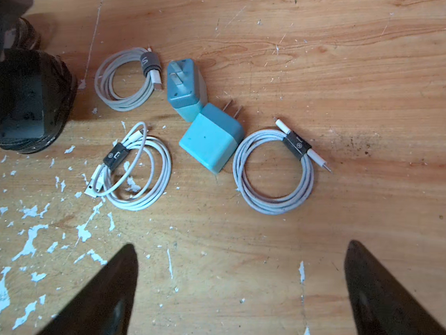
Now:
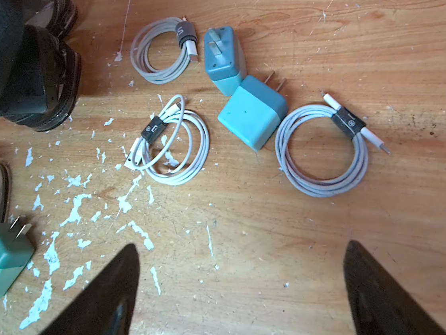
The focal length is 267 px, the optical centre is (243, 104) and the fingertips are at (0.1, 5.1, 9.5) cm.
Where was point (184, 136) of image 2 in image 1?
[147, 162]
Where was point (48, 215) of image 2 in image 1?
out of view
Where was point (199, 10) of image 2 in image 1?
[164, 41]
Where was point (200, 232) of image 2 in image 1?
[161, 256]
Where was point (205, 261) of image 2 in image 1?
[165, 284]
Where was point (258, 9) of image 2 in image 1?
[218, 42]
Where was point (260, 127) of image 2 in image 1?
[218, 151]
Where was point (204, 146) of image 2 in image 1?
[166, 171]
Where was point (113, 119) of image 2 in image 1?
[74, 146]
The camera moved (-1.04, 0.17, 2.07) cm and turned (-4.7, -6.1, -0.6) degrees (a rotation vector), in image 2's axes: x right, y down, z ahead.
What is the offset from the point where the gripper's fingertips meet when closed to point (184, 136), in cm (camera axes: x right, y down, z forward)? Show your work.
In image 1: (147, 162)
Lens distortion: small
With the camera's turn undone = (147, 162) rotated by (4.7, 6.1, 0.6) degrees = (179, 137)
Shift in x = 179 − 184 = -5 px, too small to triangulate
Estimated depth ≈ 25.3 cm
Right of the camera ≈ -5.5 cm
Down from the camera ≈ 2.8 cm
Offset = (right, down, depth) − fingertips = (-5.5, 2.8, 25.3) − (0.1, 5.1, 9.5) = (-5.6, -2.3, 15.8) cm
Is that point where the fingertips would close? no
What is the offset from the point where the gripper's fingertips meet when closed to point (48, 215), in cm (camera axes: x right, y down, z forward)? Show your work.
In image 1: out of view, so can't triangulate
Estimated depth ≈ 26.0 cm
Right of the camera ≈ -18.9 cm
Down from the camera ≈ 10.1 cm
Offset = (right, down, depth) − fingertips = (-18.9, 10.1, 26.0) − (0.1, 5.1, 9.5) = (-19.0, 5.0, 16.5) cm
Is that point where the fingertips would close? no
